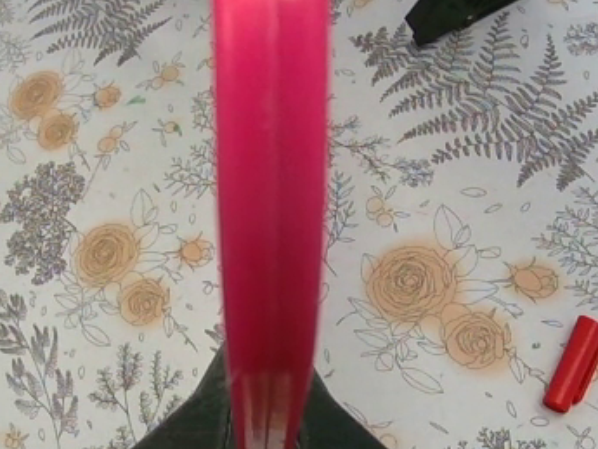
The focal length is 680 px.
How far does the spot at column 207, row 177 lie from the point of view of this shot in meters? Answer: About 0.390 m.
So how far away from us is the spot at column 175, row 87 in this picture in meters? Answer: That's 0.430 m.
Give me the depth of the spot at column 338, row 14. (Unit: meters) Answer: About 0.426 m.
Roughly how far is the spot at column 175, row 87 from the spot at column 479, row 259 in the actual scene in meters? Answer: My estimate is 0.218 m.
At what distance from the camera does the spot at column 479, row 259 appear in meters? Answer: Roughly 0.328 m from the viewpoint.
